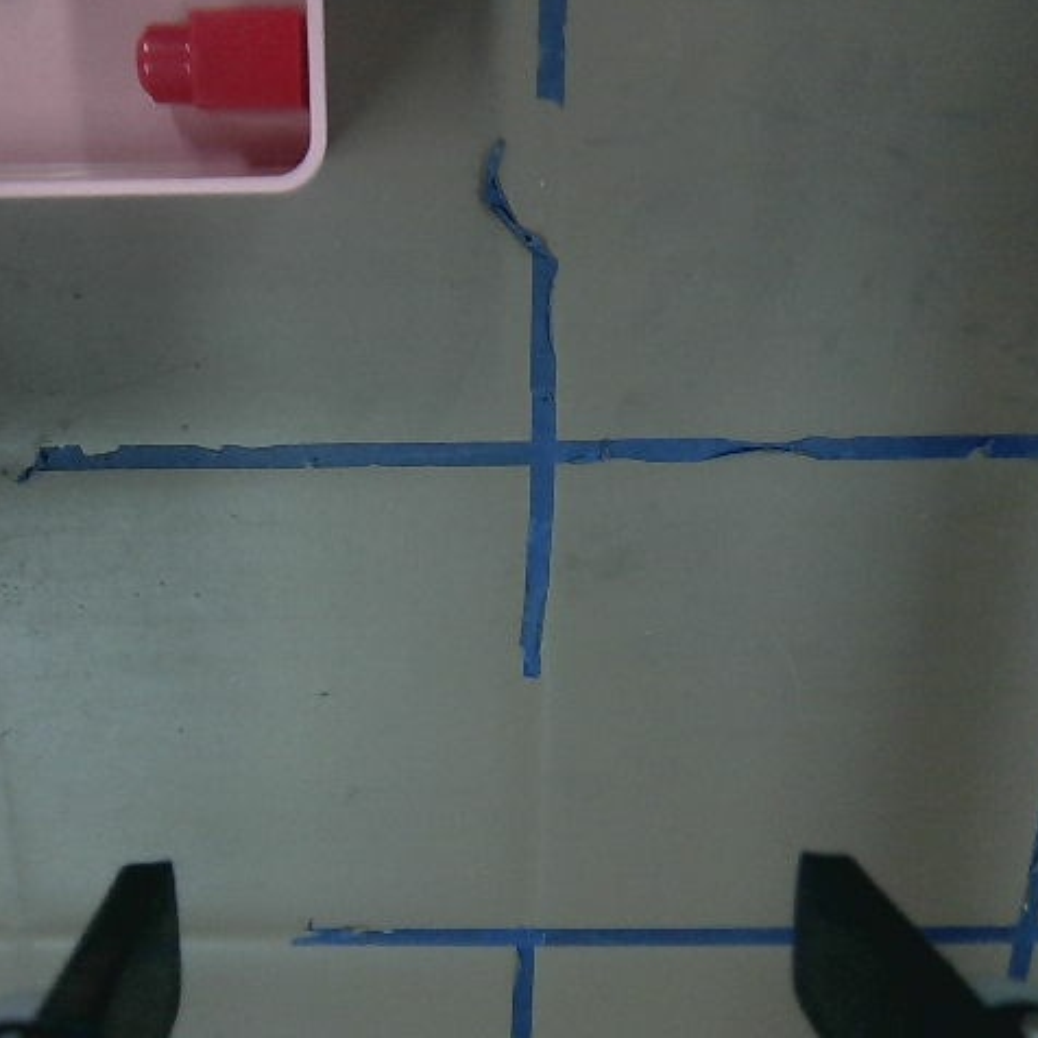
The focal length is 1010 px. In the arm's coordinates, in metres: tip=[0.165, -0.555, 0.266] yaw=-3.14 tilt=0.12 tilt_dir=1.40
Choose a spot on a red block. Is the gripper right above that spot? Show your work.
Red block: at (225, 57)
Where the gripper would land: (448, 503)
Gap right in the picture ≈ -0.076 m
Gap up in the picture ≈ 0.167 m
Picture right, in the arm's axes = (cos(yaw), sin(yaw)) = (cos(-3.14), sin(-3.14)) = (-1.000, -0.002)
Picture up, in the arm's axes = (-sin(yaw), cos(yaw)) = (0.002, -1.000)
Move = gap right × picture right + gap up × picture up = -0.076 × (-1.000, -0.002) + 0.167 × (0.002, -1.000) = (0.076, -0.167) m
Target = tip + move = (0.165, -0.555) + (0.076, -0.167) = (0.241, -0.722) m
Length of the move = √(0.076² + (-0.167)²) = 0.183 m
Lined up (within 0.02 m)? 0.183 ≥ 0.02, so no
